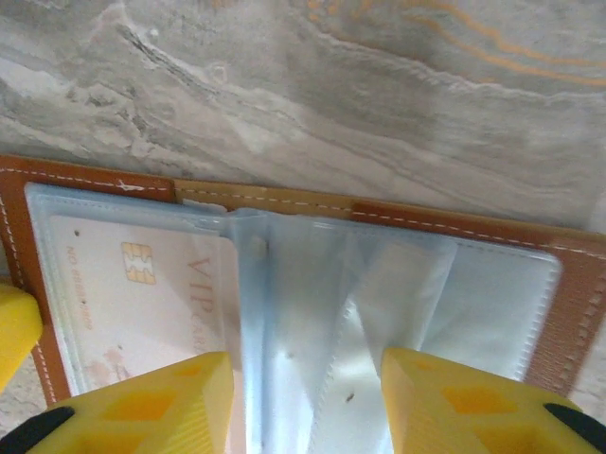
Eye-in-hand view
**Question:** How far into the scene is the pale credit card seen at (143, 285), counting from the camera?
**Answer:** 10.3 cm.

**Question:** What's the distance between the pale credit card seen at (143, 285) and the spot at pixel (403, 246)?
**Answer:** 7.1 cm.

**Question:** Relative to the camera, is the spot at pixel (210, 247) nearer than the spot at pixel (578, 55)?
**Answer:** No.

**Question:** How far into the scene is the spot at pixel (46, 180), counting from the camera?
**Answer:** 10.0 cm.

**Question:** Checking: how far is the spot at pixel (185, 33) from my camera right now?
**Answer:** 8.1 cm.

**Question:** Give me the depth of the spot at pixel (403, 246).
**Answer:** 8.8 cm.

